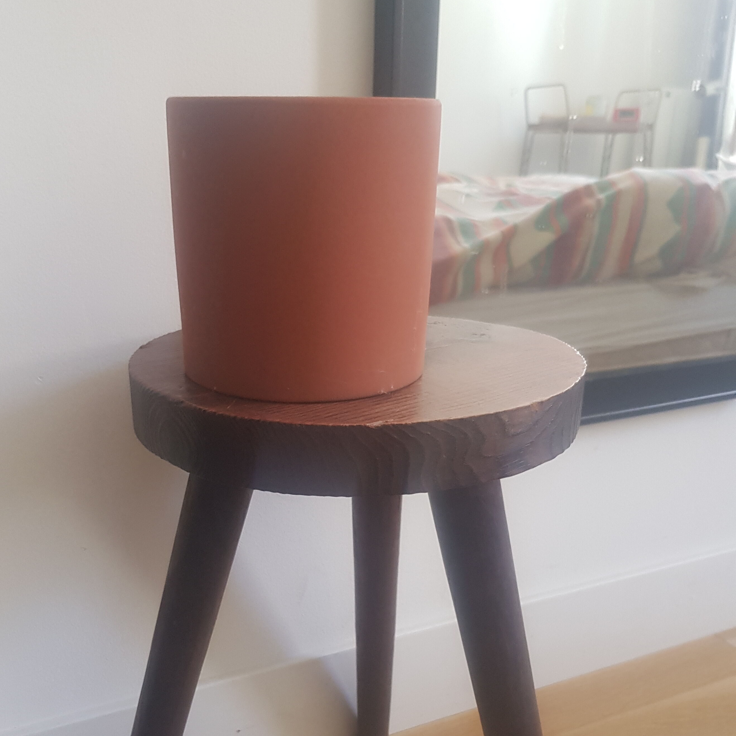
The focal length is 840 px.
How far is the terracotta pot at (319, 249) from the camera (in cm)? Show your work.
Edges: (302, 96), (302, 402)
Real size ≈ 17.2 cm
Size in pixels = 402 − 96 = 306 px
Depth = focal length × real size ÷ size in pixels = 840 × 17.2 ÷ 306 = 47.2 cm
